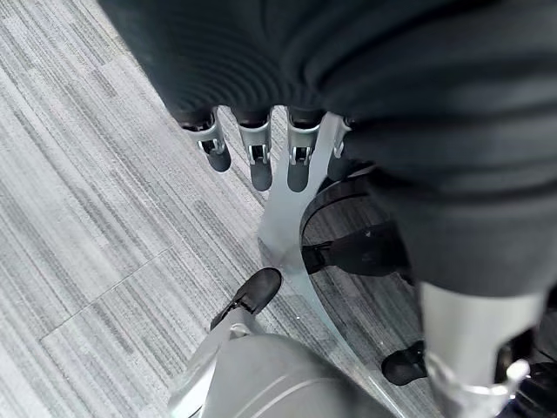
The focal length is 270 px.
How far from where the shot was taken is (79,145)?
0.596 metres

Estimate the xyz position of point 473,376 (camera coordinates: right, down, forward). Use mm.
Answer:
(57, 45, 82)

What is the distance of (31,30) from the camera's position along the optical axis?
0.623 meters

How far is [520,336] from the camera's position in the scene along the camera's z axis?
0.233 ft

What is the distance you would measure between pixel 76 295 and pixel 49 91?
460mm

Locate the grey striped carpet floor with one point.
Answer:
[96, 199]

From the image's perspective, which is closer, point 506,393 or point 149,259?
point 506,393

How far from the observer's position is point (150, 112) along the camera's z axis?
637 mm

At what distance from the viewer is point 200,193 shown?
62.3 centimetres

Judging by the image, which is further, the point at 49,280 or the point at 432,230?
the point at 49,280

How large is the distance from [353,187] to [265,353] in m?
0.135

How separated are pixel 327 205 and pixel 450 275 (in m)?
0.195

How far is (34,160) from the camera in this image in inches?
22.64

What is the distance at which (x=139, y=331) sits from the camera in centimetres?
55.4

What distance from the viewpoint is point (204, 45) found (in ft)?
0.207

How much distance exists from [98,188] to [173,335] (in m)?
0.352

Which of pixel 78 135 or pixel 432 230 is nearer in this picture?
pixel 432 230

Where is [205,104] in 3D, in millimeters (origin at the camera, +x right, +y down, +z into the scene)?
(-26, -40, 89)
